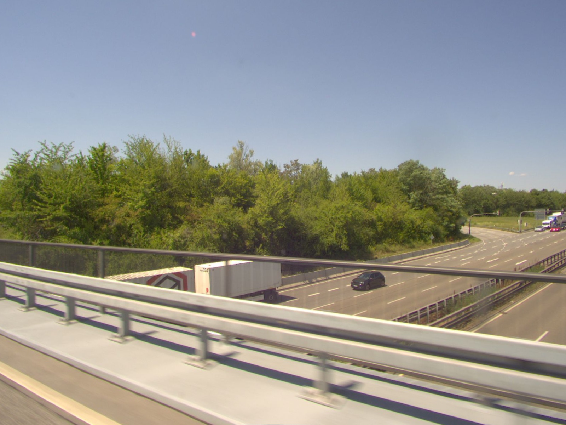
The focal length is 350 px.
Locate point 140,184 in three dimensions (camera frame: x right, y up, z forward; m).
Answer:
(-14.71, 2.75, 35.40)

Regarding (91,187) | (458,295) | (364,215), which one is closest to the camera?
(458,295)

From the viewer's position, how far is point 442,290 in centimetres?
3455

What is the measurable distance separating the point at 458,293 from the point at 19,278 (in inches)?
1393

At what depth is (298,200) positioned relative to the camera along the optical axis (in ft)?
140

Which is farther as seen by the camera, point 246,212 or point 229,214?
point 246,212

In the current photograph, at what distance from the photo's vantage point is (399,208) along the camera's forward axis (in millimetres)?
57249

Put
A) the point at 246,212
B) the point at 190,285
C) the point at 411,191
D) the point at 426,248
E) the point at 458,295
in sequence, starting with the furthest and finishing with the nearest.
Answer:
the point at 411,191, the point at 426,248, the point at 246,212, the point at 458,295, the point at 190,285

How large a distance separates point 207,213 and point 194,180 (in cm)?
519

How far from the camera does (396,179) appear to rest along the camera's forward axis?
244ft

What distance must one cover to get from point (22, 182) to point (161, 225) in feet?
43.6

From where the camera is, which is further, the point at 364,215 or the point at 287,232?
the point at 364,215

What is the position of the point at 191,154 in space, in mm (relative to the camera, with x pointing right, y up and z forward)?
(-12243, 7445, 46401)

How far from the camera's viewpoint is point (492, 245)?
72032 millimetres

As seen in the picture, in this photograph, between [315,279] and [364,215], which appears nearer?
[315,279]

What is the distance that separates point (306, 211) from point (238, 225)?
9.60 metres

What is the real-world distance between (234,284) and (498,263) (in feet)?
132

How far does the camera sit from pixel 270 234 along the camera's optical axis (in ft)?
134

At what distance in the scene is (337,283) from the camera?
1552 inches

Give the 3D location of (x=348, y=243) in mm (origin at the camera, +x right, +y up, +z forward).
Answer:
(9026, -4131, 48311)

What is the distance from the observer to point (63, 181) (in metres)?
33.7

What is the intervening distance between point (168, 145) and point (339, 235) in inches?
948

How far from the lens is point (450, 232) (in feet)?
228
